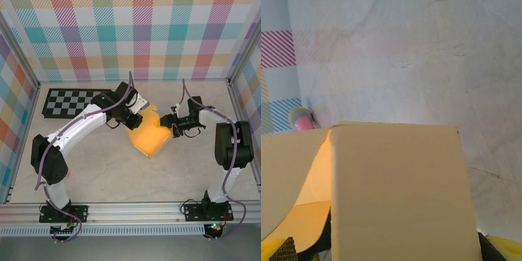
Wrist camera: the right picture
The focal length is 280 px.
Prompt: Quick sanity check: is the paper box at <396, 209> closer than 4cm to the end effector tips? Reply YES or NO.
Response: YES

